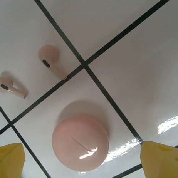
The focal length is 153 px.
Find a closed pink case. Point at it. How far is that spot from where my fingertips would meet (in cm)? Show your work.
Where the fingertips would meet: at (82, 150), depth ≈ 9.3 cm
Closed pink case: at (80, 141), depth ≈ 14.2 cm
Ahead = object depth - fingertip depth = 14.2 - 9.3 = 4.9 cm
Right of the fingertips ≈ -0.1 cm
Down from the fingertips ≈ 1.0 cm
Straight-line distance = sqrt(ahead^2 + right^2 + down^2) = sqrt(4.9^2 + (-0.1)^2 + 1.0^2) = 5.0 cm
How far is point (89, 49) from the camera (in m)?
0.127
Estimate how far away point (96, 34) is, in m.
0.124
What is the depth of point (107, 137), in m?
0.135
